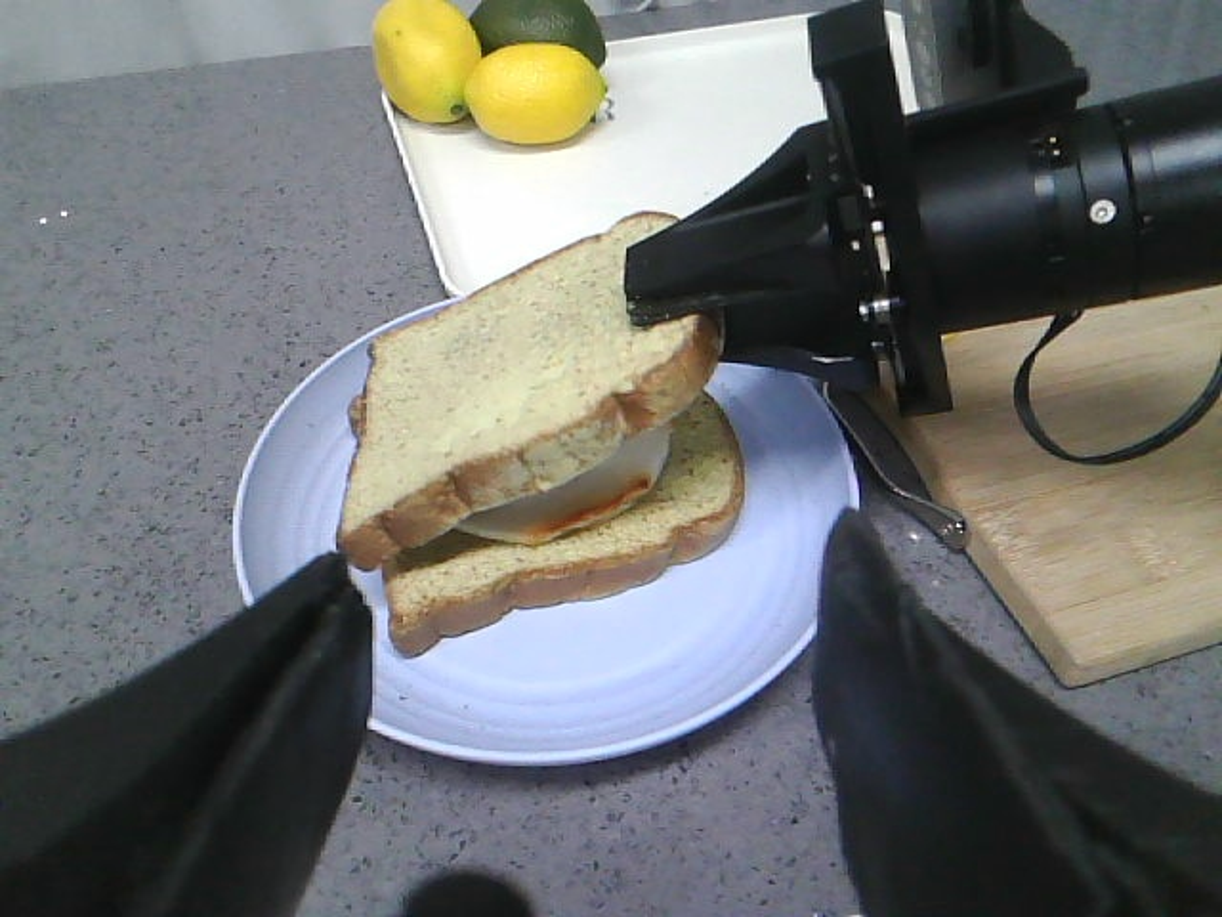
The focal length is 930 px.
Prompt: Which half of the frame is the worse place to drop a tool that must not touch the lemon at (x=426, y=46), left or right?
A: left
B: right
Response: A

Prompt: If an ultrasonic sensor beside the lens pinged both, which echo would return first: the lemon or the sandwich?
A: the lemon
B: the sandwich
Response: B

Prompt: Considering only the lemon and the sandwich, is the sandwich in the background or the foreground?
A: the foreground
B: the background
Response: A

